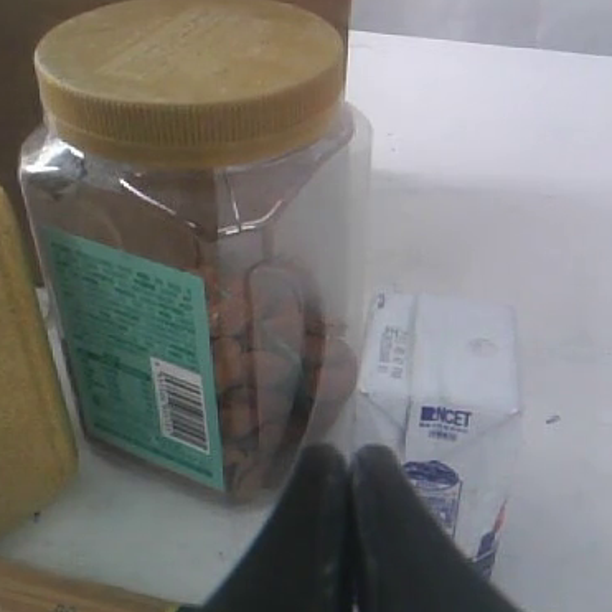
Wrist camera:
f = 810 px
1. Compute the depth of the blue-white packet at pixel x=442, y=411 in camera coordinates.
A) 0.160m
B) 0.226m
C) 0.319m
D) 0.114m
B) 0.226m
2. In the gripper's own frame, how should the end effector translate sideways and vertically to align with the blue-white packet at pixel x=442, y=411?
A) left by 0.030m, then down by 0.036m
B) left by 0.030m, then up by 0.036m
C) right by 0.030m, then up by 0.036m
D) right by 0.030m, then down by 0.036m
D) right by 0.030m, then down by 0.036m
